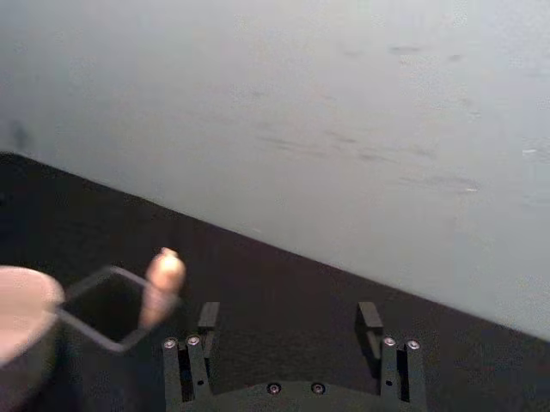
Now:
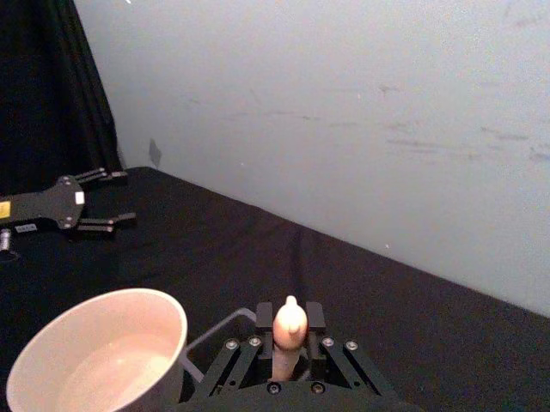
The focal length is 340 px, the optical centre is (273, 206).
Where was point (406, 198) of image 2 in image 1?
[272, 188]
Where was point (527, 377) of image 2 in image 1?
[351, 322]
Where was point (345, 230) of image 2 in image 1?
[223, 218]
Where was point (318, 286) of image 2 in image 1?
[194, 265]
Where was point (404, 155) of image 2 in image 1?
[271, 151]
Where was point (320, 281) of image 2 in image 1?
[197, 261]
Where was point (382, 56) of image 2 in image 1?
[254, 64]
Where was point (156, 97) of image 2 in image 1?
[25, 74]
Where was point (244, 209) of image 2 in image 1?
[125, 199]
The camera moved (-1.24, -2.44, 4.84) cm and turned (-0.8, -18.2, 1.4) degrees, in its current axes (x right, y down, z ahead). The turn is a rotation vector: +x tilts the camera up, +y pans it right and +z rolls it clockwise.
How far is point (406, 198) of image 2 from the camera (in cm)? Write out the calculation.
Match in image 1: (272, 188)
Lens distortion: small
Without the rotation = (272, 188) rotated by (0.8, 18.2, -1.4) degrees = (383, 181)
Disparity in x = 383 - 406 = -23 px
Pixels from centre = 383 - 273 = 110 px
Depth = (focal length * move right - pixels from centre * move ahead) / disparity = (340 * (-1.24) - 110 * 4.84) / (-23) = (-421.6 - 532.4) / (-23) = -954 / (-23) = 41.5 cm
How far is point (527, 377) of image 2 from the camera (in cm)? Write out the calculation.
Match in image 1: (351, 322)
Lens distortion: small
Without the rotation = (351, 322) rotated by (0.8, 18.2, -1.4) degrees = (481, 329)
Disparity in y = 329 - 377 = -48 px
Pixels from centre = 329 - 206 = 123 px
Depth = (focal length * move down - pixels from centre * move ahead) / disparity = (340 * (-2.44) - 123 * 4.84) / (-48) = (-829.6 - 595.32) / (-48) = -1424.92 / (-48) = 29.7 cm
